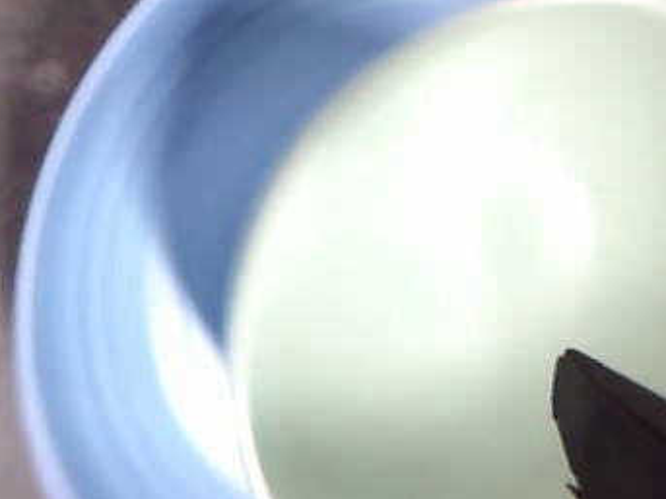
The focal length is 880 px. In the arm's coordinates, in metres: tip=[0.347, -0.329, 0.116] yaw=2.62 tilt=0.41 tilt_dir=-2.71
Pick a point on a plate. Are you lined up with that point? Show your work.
Plate: pixel (111, 284)
Where the gripper would land: (149, 285)
Error right in the picture ≈ -0.009 m
Error up in the picture ≈ 0.002 m
Picture right, in the arm's axes = (cos(yaw), sin(yaw)) = (cos(2.62), sin(2.62)) = (-0.867, 0.498)
Picture up, in the arm's axes = (-sin(yaw), cos(yaw)) = (-0.498, -0.867)
Move = error right · picture right + error up · picture up = -0.009 · (-0.867, 0.498) + 0.002 · (-0.498, -0.867) = (0.007, -0.006) m
Target = tip + move = (0.347, -0.329) + (0.007, -0.006) = (0.354, -0.335) m
Length of the move = √(0.007² + (-0.006)²) = 0.009 m
Lined up (within 0.02 m)? 0.009 < 0.02, so yes
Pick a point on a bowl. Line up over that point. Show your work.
Bowl: pixel (509, 303)
Where the gripper would land: (149, 285)
Error right in the picture ≈ 0.096 m
Error up in the picture ≈ -0.010 m
Picture right, in the arm's axes = (cos(yaw), sin(yaw)) = (cos(2.62), sin(2.62)) = (-0.867, 0.498)
Picture up, in the arm's axes = (-sin(yaw), cos(yaw)) = (-0.498, -0.867)
Move = error right · picture right + error up · picture up = 0.096 · (-0.867, 0.498) + (-0.010) · (-0.498, -0.867) = (-0.078, 0.056) m
Target = tip + move = (0.347, -0.329) + (-0.078, 0.056) = (0.269, -0.273) m
Length of the move = √((-0.078)² + 0.056²) = 0.096 m
Lined up before moving (within 0.02 m)? 0.096 ≥ 0.02, so no
